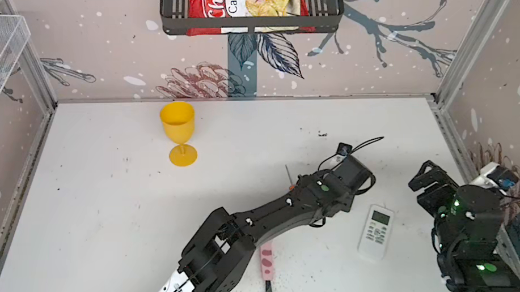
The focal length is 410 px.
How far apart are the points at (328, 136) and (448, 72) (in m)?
0.416
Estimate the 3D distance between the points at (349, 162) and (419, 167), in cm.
36.7
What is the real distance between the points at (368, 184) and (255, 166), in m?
0.329
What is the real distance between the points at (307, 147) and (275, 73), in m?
0.250
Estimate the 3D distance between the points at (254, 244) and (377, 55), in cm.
76.8
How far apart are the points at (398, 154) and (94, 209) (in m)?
0.806
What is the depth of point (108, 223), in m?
0.979
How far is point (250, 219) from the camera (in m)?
0.672
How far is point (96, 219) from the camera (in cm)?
98.6
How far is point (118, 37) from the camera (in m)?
1.118
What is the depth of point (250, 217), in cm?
68.4
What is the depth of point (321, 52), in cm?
117.1
